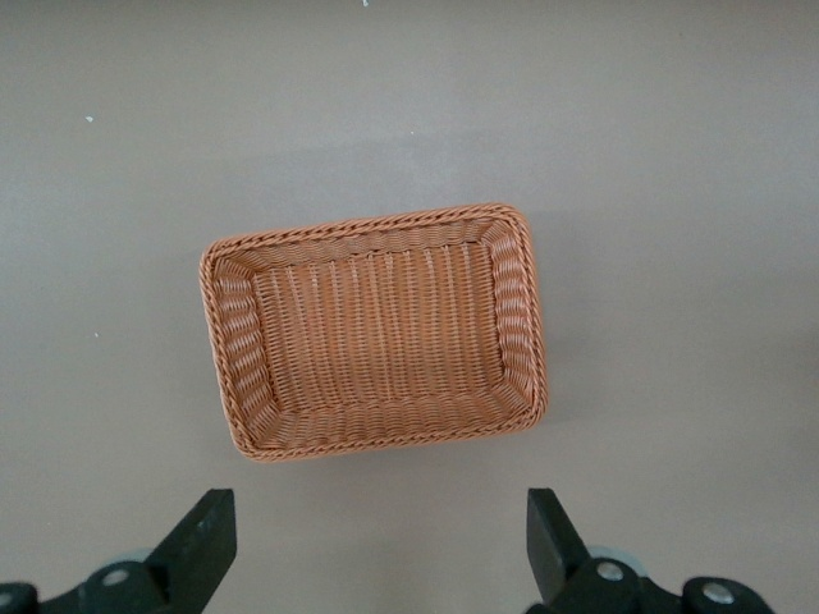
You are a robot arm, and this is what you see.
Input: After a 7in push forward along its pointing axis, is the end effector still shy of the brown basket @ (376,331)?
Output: Yep.
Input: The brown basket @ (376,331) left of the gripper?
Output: Yep.
